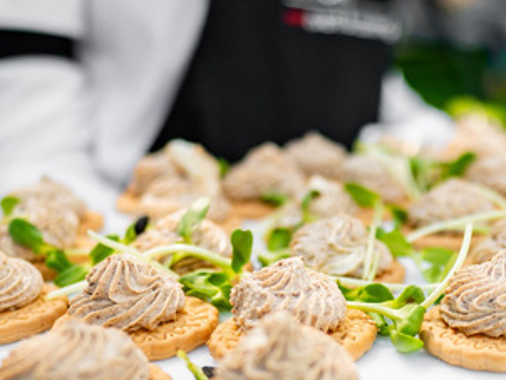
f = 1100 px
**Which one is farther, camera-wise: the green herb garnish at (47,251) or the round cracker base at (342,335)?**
the green herb garnish

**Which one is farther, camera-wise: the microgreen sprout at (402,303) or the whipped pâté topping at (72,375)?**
the microgreen sprout

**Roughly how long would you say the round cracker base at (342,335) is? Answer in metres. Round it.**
0.05 m

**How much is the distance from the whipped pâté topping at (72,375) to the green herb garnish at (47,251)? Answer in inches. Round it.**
5 in

